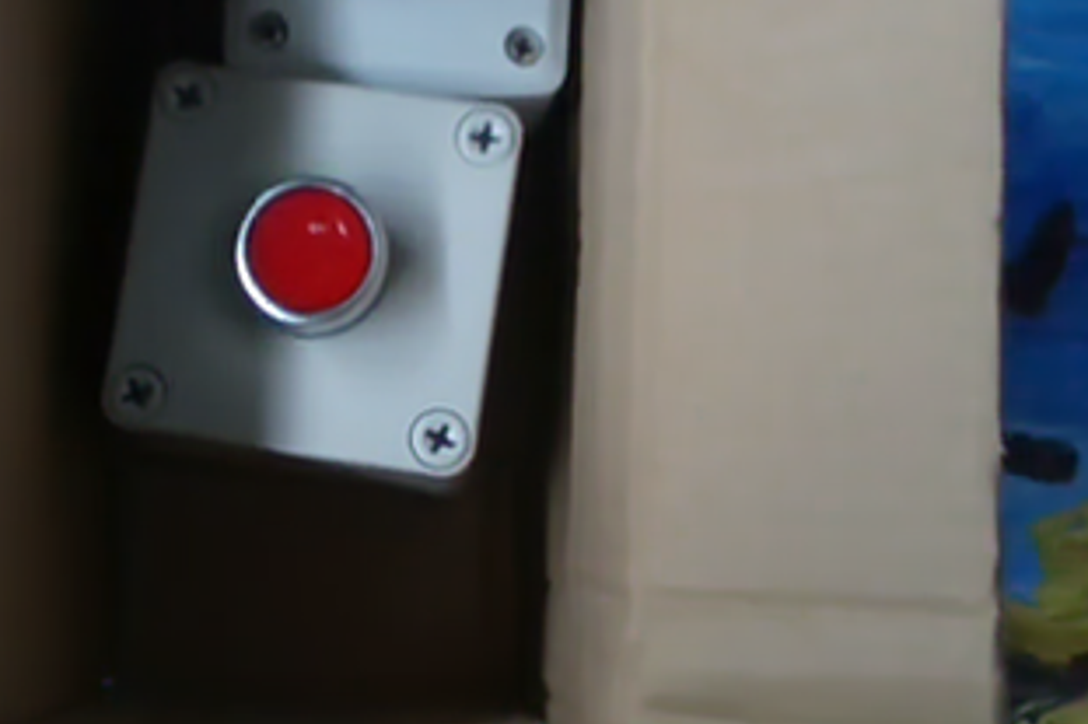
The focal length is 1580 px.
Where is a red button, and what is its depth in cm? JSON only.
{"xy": [306, 243], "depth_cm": 29.4}
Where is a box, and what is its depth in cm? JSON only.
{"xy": [278, 676], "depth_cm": 37.9}
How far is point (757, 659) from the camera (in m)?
0.231
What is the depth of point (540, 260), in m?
0.366
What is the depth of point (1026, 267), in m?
0.384
